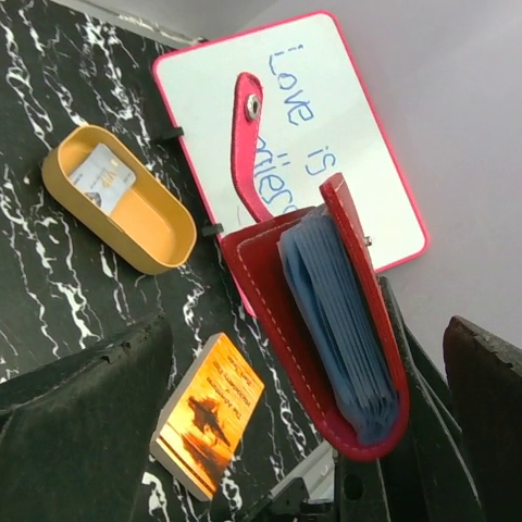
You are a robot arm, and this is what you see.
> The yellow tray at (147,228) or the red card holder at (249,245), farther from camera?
yellow tray
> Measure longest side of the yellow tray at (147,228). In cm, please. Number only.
19.2
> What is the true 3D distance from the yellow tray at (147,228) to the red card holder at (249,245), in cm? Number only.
51.2
